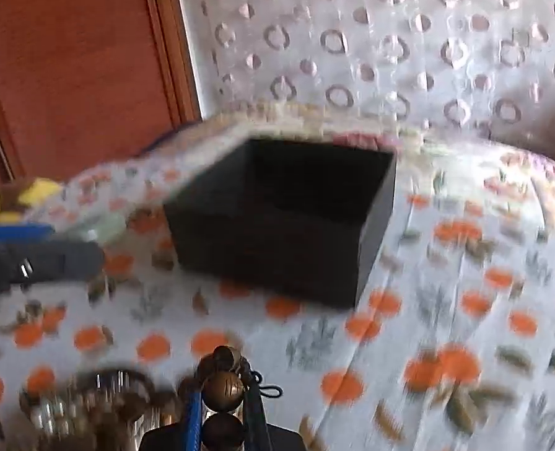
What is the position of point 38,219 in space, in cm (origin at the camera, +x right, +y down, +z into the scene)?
(-26.8, -1.8, 37.5)

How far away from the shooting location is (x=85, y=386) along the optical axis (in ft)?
0.561

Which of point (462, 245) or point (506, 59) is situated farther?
point (506, 59)

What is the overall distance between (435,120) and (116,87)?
1593mm

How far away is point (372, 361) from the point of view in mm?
190

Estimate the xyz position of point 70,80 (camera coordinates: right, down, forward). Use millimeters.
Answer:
(-565, -449, 932)

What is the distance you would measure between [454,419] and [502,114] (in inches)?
81.20

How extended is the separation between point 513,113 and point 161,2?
1.724 m

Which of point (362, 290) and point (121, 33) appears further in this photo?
point (121, 33)

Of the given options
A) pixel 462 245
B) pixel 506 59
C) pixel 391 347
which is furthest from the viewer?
pixel 506 59

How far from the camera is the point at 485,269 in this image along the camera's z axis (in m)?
0.248

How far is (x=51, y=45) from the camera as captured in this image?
846 mm

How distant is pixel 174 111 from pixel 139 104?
196 mm

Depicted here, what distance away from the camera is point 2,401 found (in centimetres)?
17.1

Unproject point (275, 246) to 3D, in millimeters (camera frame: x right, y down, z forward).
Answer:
(-1, 12, 215)

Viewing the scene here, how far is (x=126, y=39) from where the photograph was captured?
1107mm

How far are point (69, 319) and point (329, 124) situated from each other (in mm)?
1249

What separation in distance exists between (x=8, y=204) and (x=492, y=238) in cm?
69.8

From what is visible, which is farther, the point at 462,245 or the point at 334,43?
the point at 334,43

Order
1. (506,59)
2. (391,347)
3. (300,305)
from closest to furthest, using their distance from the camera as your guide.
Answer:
(391,347), (300,305), (506,59)

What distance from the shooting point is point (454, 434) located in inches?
5.83

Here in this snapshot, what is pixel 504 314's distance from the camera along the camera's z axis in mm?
211

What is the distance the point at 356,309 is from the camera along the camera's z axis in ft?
0.733
